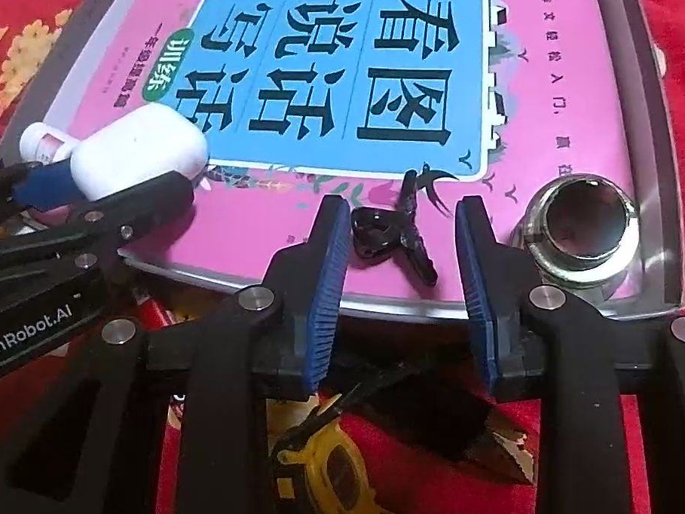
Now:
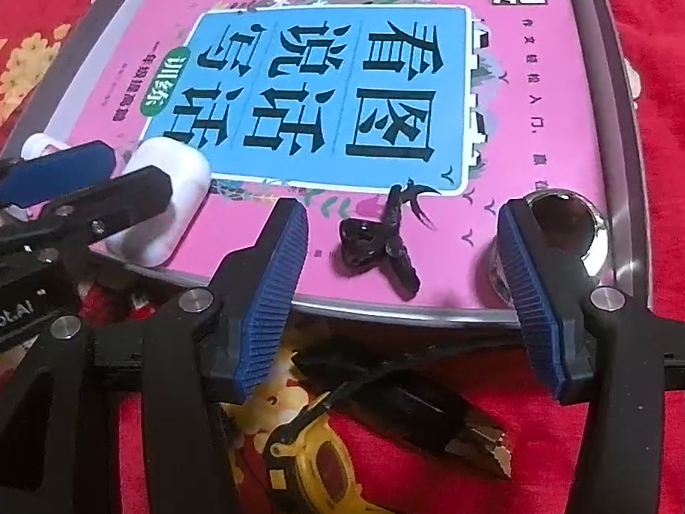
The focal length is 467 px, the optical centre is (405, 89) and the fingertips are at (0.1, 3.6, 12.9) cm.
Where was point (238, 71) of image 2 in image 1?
[243, 53]
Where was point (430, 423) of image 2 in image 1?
[444, 425]
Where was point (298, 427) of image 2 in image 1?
[307, 433]
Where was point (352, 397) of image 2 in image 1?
[366, 400]
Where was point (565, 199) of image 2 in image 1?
[594, 185]
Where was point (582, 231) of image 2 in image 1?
[611, 220]
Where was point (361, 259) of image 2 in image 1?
[374, 250]
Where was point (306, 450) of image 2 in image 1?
[315, 457]
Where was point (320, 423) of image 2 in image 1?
[331, 427]
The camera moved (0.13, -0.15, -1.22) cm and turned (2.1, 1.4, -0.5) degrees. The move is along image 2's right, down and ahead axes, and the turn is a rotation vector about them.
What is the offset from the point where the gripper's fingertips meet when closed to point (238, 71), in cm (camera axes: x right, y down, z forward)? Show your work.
Same point in image 1: (243, 53)
Lens distortion: small
Without the rotation = (243, 53) rotated by (-2.1, -1.4, 0.5) degrees = (231, 68)
Shift in x = 231 - 238 = -7 px, too small to triangulate
Depth by eye: about 24.1 cm
Right of the camera: about -9.0 cm
Down from the camera: about -0.9 cm
Offset = (right, down, depth) - fingertips = (-9.0, -0.9, 24.1) - (0.1, 3.6, 12.9) = (-9.1, -4.5, 11.2) cm
Between the fingers? no
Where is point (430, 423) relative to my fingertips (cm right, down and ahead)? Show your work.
Same point in image 1: (444, 425)
Lens distortion: significant, but it mostly cancels in the depth
Without the rotation = (444, 425) rotated by (-2.1, -1.4, 0.5) degrees = (430, 451)
Shift in y = 451 - 423 = 28 px
Pixels from centre = 451 - 89 = 362 px
Depth = (focal length * move down - pixels from centre * move ahead) / shift = (467 * (-0.15) - 362 * (-1.22)) / 28 = (-70.05 - (-441.64)) / 28 = 371.59 / 28 = 13.3 cm
Right of the camera: about 0.9 cm
Down from the camera: about 11.7 cm
Offset = (right, down, depth) - fingertips = (0.9, 11.7, 13.3) - (0.1, 3.6, 12.9) = (0.8, 8.1, 0.4) cm
Between the fingers? no
